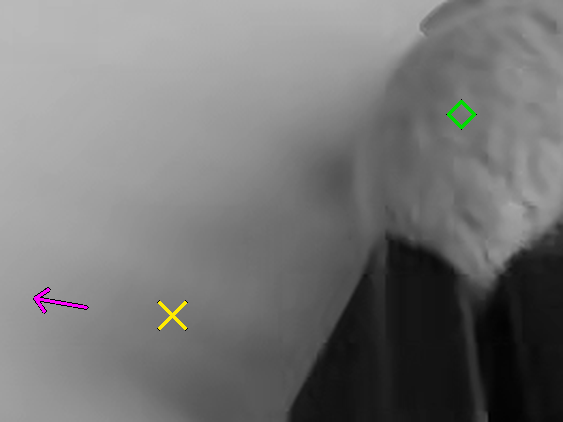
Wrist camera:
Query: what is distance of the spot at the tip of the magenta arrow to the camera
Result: The distance from the camera to the spot at the tip of the magenta arrow is 209 mm.
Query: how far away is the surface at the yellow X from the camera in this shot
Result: The estimated depth of the surface at the yellow X from the camera is 212 mm.
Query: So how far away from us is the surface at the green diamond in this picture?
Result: The depth of the surface at the green diamond is 78 mm.
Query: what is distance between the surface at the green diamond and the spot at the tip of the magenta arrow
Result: The vector from the surface at the green diamond to the spot at the tip of the magenta arrow has a length of 153 mm.
